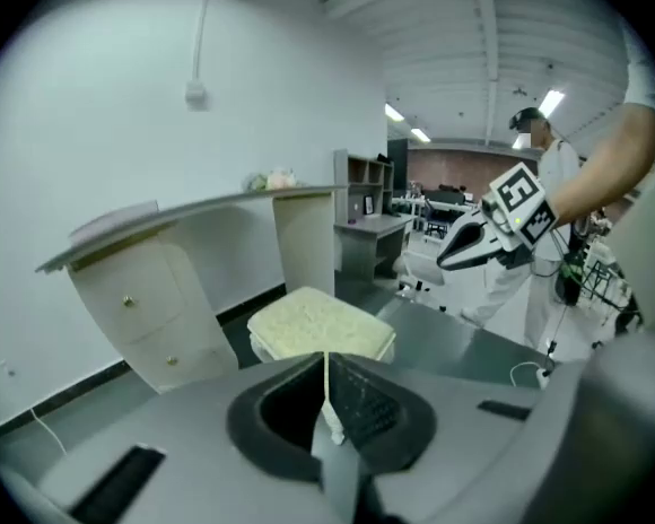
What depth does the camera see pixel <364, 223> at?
From where the picture was taken, pixel <364, 223> is about 151.7 centimeters away.

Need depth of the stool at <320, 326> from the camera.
The depth of the stool at <320, 326> is 42.4 centimeters.

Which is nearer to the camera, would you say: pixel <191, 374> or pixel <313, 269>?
Measured from the camera, the closer of pixel <191, 374> and pixel <313, 269> is pixel <191, 374>.

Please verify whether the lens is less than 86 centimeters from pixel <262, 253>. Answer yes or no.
No.

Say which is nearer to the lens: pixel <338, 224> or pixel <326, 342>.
Depth-wise, of pixel <338, 224> and pixel <326, 342>, the nearer is pixel <326, 342>.

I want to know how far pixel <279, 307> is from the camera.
The distance between the lens and pixel <279, 307> is 49.5 centimeters.

